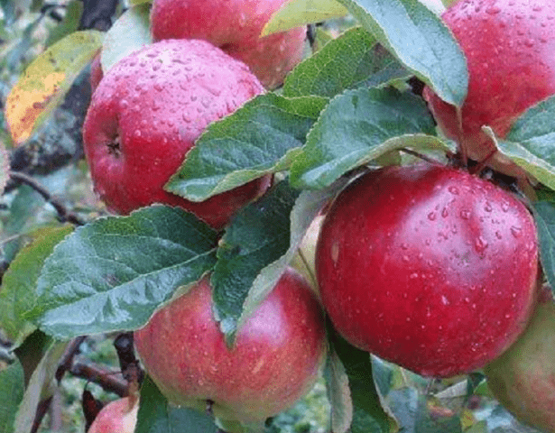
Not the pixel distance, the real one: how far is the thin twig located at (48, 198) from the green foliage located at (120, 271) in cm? 32.9 cm.
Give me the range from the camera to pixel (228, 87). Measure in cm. 50.6 cm.
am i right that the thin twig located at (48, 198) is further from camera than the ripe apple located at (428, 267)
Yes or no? Yes.
